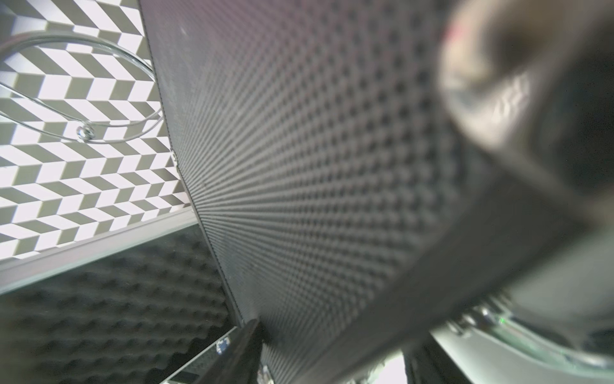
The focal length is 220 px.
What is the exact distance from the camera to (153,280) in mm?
229

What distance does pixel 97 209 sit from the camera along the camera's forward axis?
1.470ft

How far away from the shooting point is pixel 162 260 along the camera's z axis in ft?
0.744

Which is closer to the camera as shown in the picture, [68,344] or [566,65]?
[566,65]

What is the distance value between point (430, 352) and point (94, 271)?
0.257 meters

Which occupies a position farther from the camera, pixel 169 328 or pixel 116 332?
pixel 169 328

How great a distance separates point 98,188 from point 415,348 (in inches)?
23.65

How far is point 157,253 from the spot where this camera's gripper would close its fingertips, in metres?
0.207

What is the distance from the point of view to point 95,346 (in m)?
0.216

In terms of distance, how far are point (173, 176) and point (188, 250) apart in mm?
348

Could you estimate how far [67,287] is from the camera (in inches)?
6.99

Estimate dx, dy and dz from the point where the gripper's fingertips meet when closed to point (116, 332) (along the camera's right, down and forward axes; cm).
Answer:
(-21.2, 8.3, 13.1)

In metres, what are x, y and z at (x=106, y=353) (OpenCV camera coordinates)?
(-0.220, 0.155, 0.227)

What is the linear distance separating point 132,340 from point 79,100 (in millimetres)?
375

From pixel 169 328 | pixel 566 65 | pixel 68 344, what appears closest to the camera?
pixel 566 65

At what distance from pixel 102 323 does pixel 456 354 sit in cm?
29.9

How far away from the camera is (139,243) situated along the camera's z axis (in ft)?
0.662

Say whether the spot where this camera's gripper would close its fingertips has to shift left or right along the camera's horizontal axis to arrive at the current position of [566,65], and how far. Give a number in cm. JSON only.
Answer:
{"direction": "right", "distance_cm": 3.9}

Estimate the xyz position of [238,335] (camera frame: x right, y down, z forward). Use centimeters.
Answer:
(-2.8, 4.9, 8.1)

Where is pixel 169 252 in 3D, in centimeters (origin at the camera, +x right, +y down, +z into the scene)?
(-15.3, 5.5, 22.7)

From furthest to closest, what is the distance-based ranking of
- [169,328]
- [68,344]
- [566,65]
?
[169,328] > [68,344] > [566,65]

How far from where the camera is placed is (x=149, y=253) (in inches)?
8.40

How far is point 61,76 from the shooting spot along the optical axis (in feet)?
1.100

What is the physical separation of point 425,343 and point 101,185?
60.0 cm

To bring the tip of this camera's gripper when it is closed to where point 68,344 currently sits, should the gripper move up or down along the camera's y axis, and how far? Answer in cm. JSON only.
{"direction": "down", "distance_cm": 7.6}

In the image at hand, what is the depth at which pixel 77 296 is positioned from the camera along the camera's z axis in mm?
186
